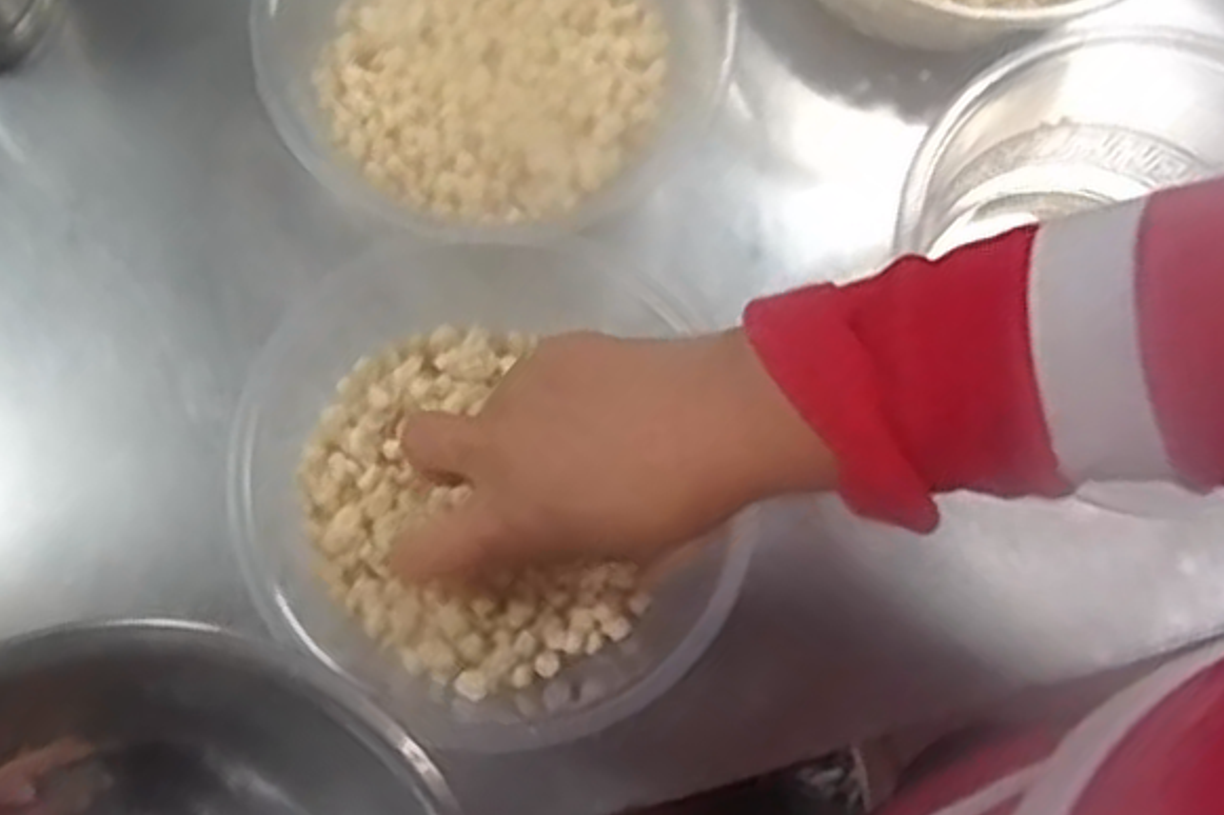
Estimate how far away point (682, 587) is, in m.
0.45
